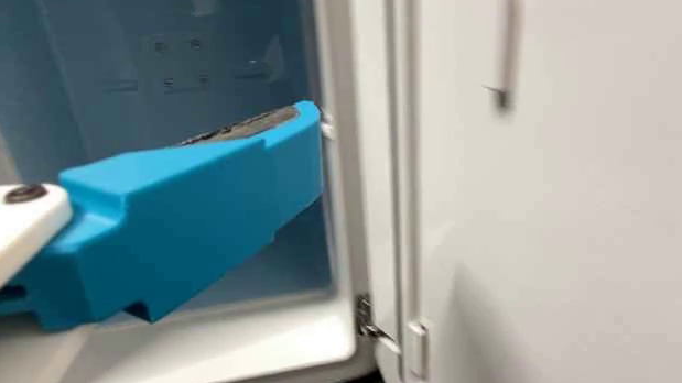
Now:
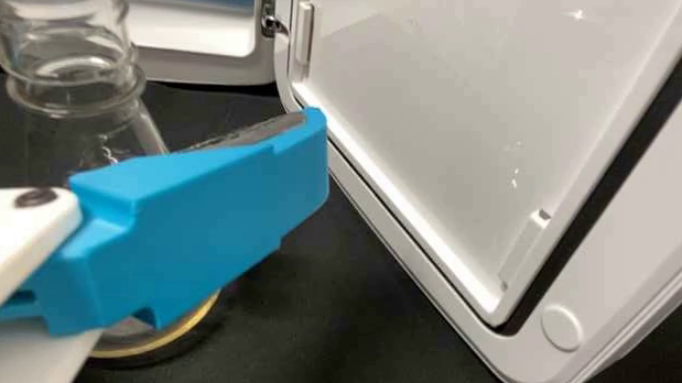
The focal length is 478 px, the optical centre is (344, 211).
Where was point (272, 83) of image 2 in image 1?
[375, 374]
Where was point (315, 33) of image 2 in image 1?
[432, 349]
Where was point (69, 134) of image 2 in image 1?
out of view
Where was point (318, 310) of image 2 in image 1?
out of view
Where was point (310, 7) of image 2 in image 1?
[422, 330]
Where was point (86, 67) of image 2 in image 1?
out of view
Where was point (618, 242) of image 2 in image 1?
out of view
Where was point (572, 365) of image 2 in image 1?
out of view
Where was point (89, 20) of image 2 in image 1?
out of view
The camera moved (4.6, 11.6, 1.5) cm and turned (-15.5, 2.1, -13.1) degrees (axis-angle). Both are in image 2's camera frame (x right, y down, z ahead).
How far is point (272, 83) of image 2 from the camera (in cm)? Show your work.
In image 1: (375, 374)
Lens distortion: small
With the camera's turn undone = (375, 374) rotated by (15.5, -2.1, 13.1) degrees = (335, 240)
Disparity in y = 240 − 83 = 157 px
Pixels from centre = 240 − 211 = 29 px
Depth = (focal length × move down − pixels from centre × move ahead) ÷ disparity = (478 × 11.6 − 29 × 1.5) ÷ 157 = (5544.8 − 43.5) ÷ 157 = 5501.3 ÷ 157 = 35.0 cm
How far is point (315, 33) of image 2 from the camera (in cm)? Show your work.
In image 1: (432, 349)
Lens distortion: small
With the camera's turn undone = (432, 349) rotated by (15.5, -2.1, 13.1) degrees = (393, 230)
Disparity in y = 230 − 33 = 197 px
Pixels from centre = 230 − 211 = 19 px
Depth = (focal length × move down − pixels from centre × move ahead) ÷ disparity = (478 × 11.6 − 19 × 1.5) ÷ 197 = (5544.8 − 28.5) ÷ 197 = 5516.3 ÷ 197 = 28.0 cm
